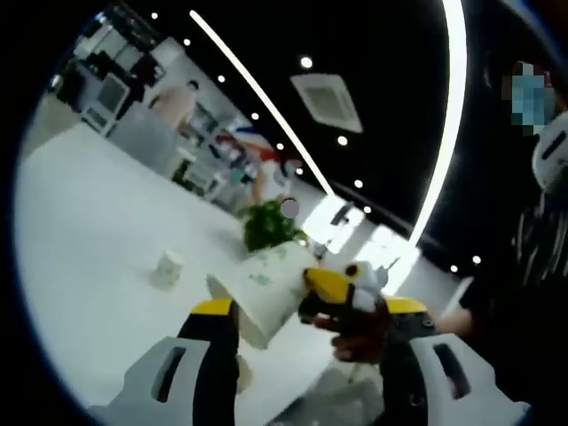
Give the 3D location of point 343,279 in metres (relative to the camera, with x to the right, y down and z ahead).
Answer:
(0.037, 0.055, 0.163)

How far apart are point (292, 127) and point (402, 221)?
3.700 meters

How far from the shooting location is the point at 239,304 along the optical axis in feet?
0.347

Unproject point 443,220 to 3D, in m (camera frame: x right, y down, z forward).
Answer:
(3.049, 0.055, 3.276)

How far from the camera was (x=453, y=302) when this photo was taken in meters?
3.551

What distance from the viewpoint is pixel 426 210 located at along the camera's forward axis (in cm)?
272.4

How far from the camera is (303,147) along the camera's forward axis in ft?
14.377

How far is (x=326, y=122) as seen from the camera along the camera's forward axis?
255.2cm

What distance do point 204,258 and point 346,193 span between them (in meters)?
5.329

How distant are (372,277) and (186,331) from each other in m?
0.245

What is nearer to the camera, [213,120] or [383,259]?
[213,120]

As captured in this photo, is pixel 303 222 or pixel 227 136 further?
pixel 303 222

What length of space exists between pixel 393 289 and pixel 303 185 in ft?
14.681

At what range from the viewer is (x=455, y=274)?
150.85 inches

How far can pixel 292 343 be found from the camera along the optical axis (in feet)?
1.578

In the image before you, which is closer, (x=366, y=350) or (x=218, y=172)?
(x=366, y=350)

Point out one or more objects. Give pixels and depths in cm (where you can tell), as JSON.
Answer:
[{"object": "broad white table", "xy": [88, 231]}, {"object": "green leafy plant", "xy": [270, 224], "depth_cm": 79.9}]

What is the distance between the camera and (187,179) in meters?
2.427
